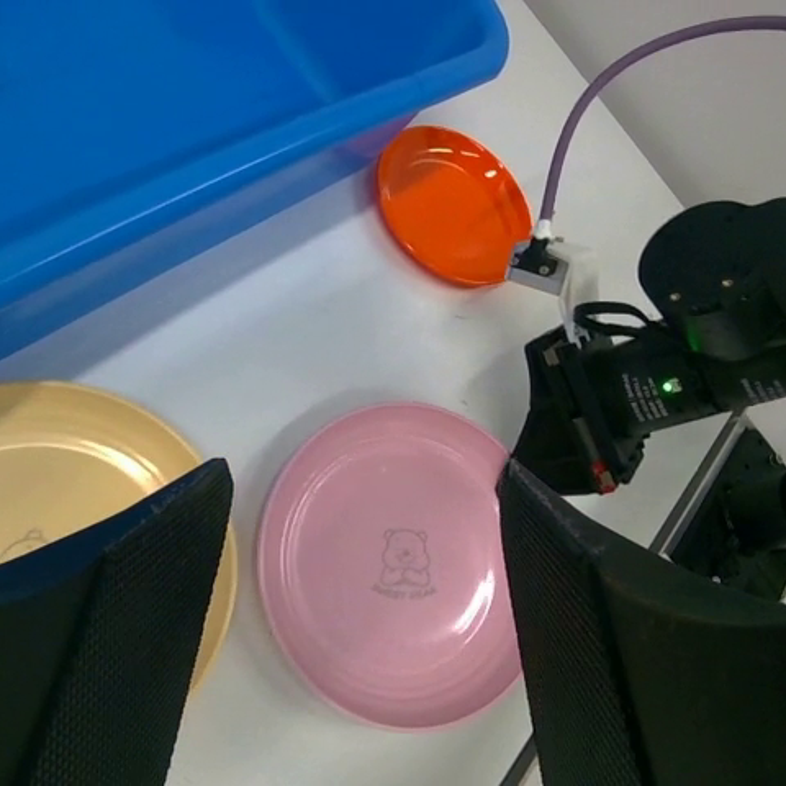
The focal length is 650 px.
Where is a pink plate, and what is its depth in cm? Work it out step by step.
Pixel: (380, 552)
Endpoints: (376, 409), (395, 727)
Size in the image = sqrt((395 - 376)^2 + (727 - 409)^2) = 319 px
Real size: about 20.2 cm
Distance from the camera = focal length * real size / size in the image = 650 * 20.2 / 319 = 41.2 cm
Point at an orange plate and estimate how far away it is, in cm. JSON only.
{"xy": [454, 205], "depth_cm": 55.1}
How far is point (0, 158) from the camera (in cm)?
38.5
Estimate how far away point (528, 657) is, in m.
0.116
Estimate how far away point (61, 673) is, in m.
0.074
